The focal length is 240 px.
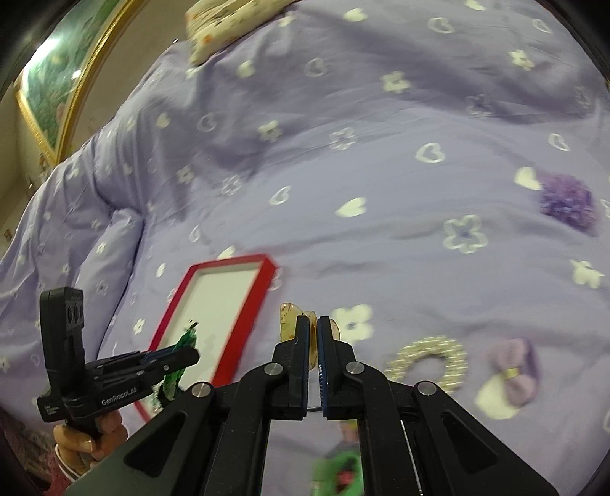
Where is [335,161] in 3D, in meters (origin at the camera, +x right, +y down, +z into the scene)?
(0.041, -0.160, 0.349)

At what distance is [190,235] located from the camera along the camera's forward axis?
49.3cm

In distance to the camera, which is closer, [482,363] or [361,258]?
[482,363]

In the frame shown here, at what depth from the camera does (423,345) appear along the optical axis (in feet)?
0.51

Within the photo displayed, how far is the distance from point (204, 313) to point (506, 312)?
15.23 inches

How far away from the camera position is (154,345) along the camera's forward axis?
33.0 cm

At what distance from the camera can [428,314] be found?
0.17m

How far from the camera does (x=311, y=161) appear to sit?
14.88 inches

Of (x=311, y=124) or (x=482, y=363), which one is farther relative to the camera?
(x=311, y=124)

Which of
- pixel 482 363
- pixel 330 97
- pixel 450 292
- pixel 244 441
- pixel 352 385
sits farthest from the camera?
pixel 330 97

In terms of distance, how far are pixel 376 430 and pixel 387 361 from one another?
0.14 meters

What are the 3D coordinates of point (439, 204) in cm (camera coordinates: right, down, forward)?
(14.4, -6.4, 22.8)

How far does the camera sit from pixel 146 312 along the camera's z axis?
1.433 ft

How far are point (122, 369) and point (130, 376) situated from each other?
0.07m

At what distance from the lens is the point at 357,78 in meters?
0.30

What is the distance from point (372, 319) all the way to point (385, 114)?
1.049 ft

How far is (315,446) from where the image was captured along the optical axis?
5.85 inches
